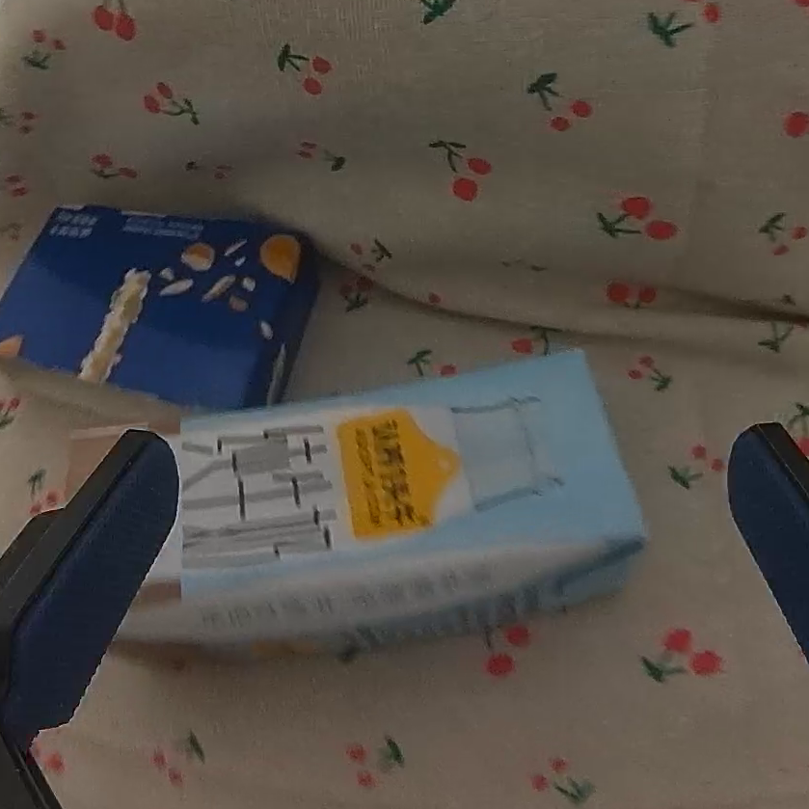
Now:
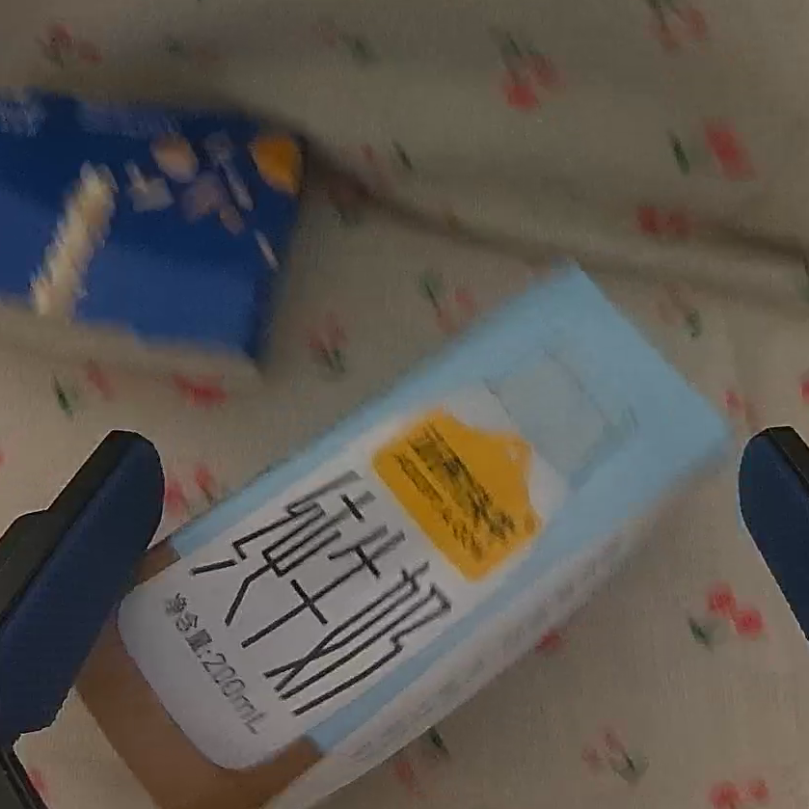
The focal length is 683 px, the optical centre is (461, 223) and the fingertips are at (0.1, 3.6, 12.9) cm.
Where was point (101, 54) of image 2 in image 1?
[137, 172]
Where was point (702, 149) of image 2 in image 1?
[623, 217]
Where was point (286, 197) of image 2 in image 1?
[286, 283]
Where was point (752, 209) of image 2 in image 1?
[688, 268]
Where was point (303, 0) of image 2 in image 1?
[277, 124]
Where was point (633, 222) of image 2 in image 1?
[603, 295]
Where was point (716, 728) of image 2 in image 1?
[667, 761]
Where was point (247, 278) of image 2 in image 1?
[249, 348]
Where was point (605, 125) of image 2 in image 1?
[536, 206]
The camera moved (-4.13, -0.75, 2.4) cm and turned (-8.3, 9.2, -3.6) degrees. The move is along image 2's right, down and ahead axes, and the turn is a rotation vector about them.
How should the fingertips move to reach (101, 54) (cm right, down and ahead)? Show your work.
In image 1: (137, 172)
Lens distortion: large, but it has little effect on this depth
Corrected for the turn = (137, 172) rotated by (8.3, -9.2, 3.6) degrees = (-13, 34)
Parallax in x = -13 - 101 = -114 px
Pixels from centre = -13 - 461 = -474 px
Depth = (focal length * move right - pixels from centre * move ahead) / parallax = (683 * (-4.13) - (-474) * 2.4) / (-114) = (-2820.79 - (-1137.6)) / (-114) = -1683.19 / (-114) = 14.8 cm
Right of the camera ~ -8.9 cm
Down from the camera ~ -4.1 cm
Offset = (right, down, depth) - fingertips = (-8.9, -4.1, 14.8) - (0.1, 3.6, 12.9) = (-9.0, -7.7, 1.9) cm
If I closed now, would that point be between the fingertips? no
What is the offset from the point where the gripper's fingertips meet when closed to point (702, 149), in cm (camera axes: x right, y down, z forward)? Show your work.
In image 1: (623, 217)
Lens distortion: small
Corrected for the turn = (623, 217) rotated by (8.3, -9.2, 3.6) degrees = (515, 125)
Parallax in x = 515 - 702 = -187 px
Pixels from centre = 515 - 461 = 54 px
Depth = (focal length * move right - pixels from centre * move ahead) / parallax = (683 * (-4.13) - 54 * 2.4) / (-187) = (-2820.79 - 129.6) / (-187) = -2950.39 / (-187) = 15.8 cm
Right of the camera ~ 5.9 cm
Down from the camera ~ -1.8 cm
Offset = (right, down, depth) - fingertips = (5.9, -1.8, 15.8) - (0.1, 3.6, 12.9) = (5.8, -5.4, 2.9) cm
If I closed now, would that point be between the fingertips? no
